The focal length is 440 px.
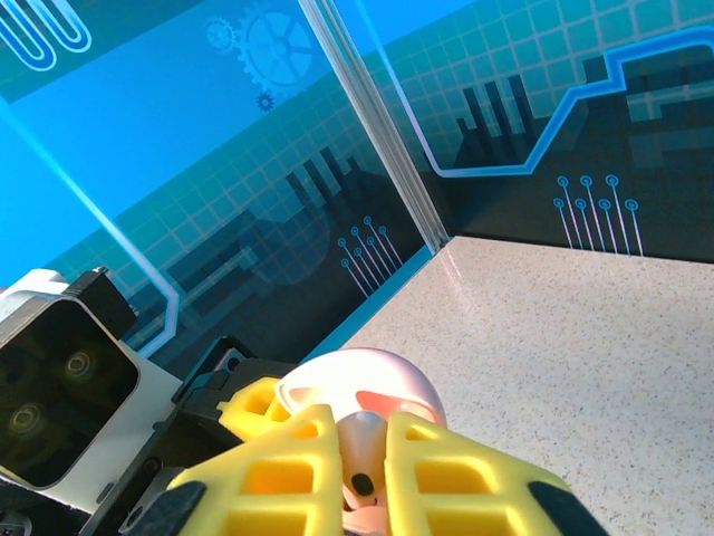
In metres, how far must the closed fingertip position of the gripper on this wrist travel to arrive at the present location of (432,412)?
0.018

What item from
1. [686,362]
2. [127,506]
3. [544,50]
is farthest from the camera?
[544,50]

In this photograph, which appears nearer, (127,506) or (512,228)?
(127,506)

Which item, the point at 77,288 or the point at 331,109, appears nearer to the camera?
the point at 77,288

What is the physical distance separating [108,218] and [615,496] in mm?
734

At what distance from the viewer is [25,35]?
577 millimetres

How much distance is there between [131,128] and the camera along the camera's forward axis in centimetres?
65.9

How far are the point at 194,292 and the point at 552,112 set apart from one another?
62.0 centimetres

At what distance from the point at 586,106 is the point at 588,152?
6.5cm

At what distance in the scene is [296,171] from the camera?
808mm

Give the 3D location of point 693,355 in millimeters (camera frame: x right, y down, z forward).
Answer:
(369, 91, 476)

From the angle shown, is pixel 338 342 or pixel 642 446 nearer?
pixel 642 446

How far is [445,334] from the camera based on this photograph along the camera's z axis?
2.319 feet

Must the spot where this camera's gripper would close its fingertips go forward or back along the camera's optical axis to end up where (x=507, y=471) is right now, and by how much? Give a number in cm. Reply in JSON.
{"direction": "back", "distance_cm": 2.8}

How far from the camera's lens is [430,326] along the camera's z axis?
0.742 m

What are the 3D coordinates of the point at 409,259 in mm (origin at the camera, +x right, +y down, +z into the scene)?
(115, -29, 980)

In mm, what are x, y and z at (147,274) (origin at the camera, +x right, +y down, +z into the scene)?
(-340, 3, 702)

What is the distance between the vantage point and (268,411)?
147mm

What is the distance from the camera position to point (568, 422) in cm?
48.6

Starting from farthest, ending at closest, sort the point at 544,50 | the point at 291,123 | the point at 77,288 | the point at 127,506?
the point at 291,123 → the point at 544,50 → the point at 127,506 → the point at 77,288

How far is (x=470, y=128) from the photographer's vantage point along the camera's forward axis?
28.53 inches

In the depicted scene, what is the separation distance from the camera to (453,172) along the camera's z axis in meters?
0.826

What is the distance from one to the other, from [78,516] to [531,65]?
649 millimetres

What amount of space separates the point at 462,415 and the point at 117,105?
66.2 cm

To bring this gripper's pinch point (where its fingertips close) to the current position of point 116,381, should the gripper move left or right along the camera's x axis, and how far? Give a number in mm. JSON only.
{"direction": "left", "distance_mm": 82}

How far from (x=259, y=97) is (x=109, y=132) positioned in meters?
0.245

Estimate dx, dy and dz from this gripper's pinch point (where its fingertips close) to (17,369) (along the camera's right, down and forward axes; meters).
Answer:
(-0.095, -0.008, 0.026)
